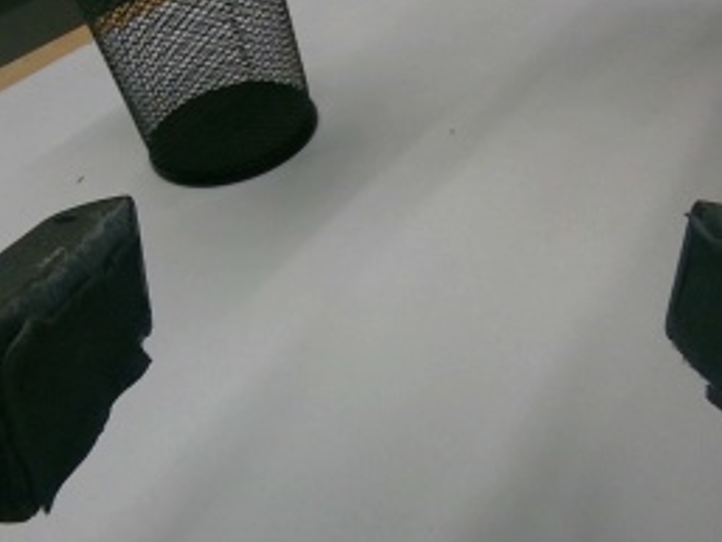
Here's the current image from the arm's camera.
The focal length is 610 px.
Find the distance between pixel (568,293) and the camera. No need to be exact. Don't use digits.
Twenty centimetres.
How much distance separates the camera from pixel (650,206)? No need to be exact. Don't use digits.
Twenty-two centimetres.
Estimate the distance from the camera to pixel (318,155). No need to be exact. Don't use digits.
Twenty-eight centimetres.
Range to pixel (709,509)? No need to be exact. Don't use digits.
Fifteen centimetres.
Going by depth from the camera, is pixel (119,256) the nearer one relative to pixel (428,490)? Return a boolean.
True
